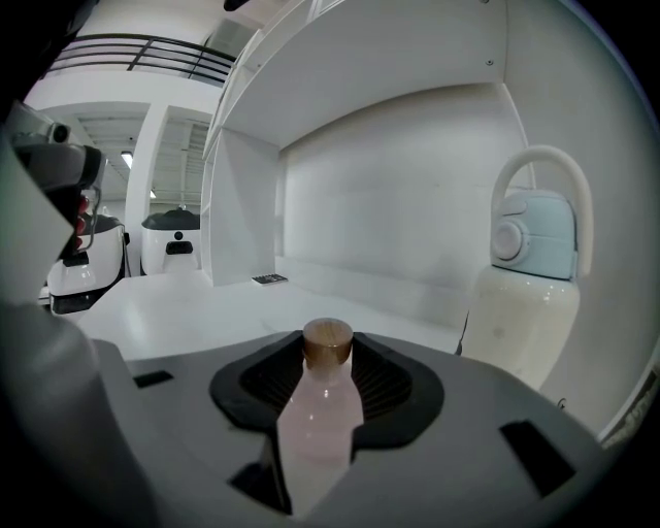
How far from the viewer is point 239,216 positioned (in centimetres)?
44.7

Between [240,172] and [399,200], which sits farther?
[240,172]

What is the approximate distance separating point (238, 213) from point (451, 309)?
60.6cm

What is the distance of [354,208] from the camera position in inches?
14.97

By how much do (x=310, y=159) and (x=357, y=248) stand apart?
0.342 metres

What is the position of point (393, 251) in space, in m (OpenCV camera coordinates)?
(0.138, -0.020, 0.327)

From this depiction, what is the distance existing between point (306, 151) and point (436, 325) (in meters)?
0.618

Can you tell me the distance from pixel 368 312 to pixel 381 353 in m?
0.263

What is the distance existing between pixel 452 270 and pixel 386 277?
0.441ft

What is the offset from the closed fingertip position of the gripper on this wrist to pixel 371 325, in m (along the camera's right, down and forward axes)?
(0.084, 0.068, 0.165)

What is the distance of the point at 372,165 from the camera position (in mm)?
335

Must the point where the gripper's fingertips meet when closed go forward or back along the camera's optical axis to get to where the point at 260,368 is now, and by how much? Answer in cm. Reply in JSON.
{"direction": "back", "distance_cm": 4.8}

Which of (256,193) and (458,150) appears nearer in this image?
(458,150)

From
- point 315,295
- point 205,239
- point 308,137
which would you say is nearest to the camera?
point 315,295

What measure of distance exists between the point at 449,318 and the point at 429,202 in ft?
0.744

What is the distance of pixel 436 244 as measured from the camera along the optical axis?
26.8cm

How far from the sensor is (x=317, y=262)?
1.572 ft

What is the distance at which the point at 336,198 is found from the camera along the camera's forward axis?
41.3 centimetres

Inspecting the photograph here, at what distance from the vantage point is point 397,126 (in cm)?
27.9

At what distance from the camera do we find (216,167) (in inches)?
14.29

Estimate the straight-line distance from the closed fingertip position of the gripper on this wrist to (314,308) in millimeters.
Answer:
232

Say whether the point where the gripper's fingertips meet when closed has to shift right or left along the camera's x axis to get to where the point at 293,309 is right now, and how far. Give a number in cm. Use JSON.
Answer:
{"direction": "left", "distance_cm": 7.2}

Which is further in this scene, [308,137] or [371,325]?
[308,137]

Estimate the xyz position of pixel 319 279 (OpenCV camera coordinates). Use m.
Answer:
(-0.032, 0.056, 0.438)

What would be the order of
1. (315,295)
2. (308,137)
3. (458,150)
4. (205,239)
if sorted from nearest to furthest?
(458,150)
(315,295)
(308,137)
(205,239)

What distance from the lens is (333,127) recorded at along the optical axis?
1.279ft

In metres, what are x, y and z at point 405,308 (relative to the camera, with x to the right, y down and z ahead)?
(0.154, 0.100, 0.293)
